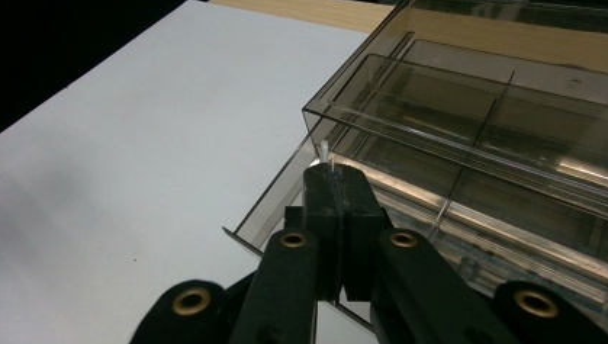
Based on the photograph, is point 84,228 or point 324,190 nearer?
point 324,190

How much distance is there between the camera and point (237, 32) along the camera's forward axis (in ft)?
1.417

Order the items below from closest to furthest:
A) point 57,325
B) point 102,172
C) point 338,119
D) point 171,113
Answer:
point 338,119, point 57,325, point 102,172, point 171,113

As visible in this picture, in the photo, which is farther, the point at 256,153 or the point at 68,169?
the point at 68,169

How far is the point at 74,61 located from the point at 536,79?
706 millimetres

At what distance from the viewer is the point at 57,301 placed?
248 millimetres

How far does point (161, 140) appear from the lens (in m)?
0.334

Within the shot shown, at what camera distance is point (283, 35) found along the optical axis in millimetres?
403

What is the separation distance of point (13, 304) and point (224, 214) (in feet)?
0.601

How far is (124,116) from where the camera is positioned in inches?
14.68

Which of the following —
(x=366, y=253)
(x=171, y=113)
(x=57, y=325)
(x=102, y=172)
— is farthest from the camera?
(x=171, y=113)

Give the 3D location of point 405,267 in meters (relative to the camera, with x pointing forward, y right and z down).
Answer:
(0.062, 0.020, 0.019)

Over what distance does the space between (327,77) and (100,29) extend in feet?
1.703

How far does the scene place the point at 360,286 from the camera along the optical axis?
0.081m

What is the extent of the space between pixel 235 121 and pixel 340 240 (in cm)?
26.8

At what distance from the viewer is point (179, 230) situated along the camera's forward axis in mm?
264

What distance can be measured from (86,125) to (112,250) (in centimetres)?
19.4

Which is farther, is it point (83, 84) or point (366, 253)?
point (83, 84)

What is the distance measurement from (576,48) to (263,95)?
25.9 cm

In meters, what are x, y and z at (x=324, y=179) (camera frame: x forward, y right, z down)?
(0.101, 0.006, 0.002)

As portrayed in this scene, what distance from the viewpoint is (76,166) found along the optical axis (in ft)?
1.111

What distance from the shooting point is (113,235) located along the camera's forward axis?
0.898 feet

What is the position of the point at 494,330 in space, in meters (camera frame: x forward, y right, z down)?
(0.047, 0.028, 0.024)
